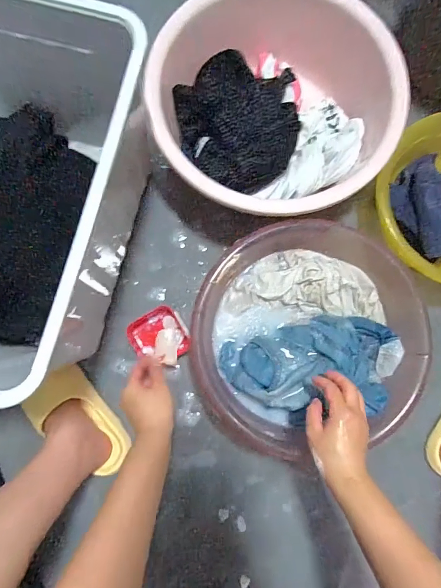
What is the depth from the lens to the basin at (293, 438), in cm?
59.4
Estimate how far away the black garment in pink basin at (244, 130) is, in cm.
62.9
